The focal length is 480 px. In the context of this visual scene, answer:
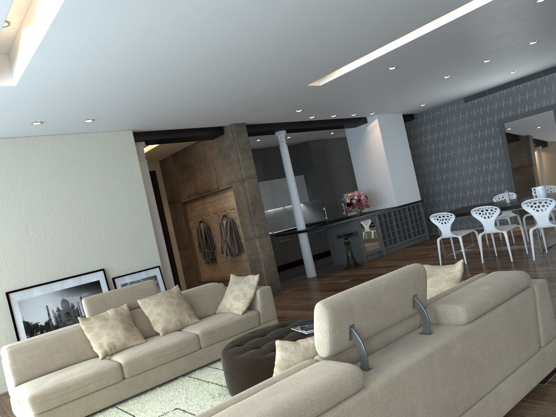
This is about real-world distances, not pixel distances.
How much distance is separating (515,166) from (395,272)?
8924 millimetres

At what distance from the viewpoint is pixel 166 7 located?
348 centimetres

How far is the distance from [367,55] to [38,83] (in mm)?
3830

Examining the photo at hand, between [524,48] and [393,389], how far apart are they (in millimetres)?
6887

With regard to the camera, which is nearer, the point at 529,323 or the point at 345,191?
the point at 529,323

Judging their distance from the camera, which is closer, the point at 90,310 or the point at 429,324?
the point at 429,324

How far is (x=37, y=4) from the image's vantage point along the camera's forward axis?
138 inches

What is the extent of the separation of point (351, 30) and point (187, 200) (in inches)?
227

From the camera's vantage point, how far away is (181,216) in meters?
10.0

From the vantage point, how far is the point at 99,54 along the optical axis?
4055 mm

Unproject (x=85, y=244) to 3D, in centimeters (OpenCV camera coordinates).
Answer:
(-255, 48, 637)

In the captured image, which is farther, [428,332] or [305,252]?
[305,252]

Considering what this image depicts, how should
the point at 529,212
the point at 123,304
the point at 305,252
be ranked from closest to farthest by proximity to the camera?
1. the point at 123,304
2. the point at 529,212
3. the point at 305,252

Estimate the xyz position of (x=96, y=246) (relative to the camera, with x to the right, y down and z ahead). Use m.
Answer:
(-2.43, 0.51, 6.45)

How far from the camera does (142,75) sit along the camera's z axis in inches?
189

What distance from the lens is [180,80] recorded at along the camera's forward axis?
5224 millimetres

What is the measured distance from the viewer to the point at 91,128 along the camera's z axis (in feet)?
21.1

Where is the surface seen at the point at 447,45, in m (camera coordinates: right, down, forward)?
(2.17, -2.09, 6.16)

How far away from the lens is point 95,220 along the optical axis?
21.3 ft

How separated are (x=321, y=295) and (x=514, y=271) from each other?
175 inches

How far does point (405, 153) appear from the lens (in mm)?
11021

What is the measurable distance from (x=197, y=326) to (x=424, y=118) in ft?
28.6

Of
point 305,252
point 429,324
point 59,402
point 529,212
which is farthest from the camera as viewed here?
point 305,252
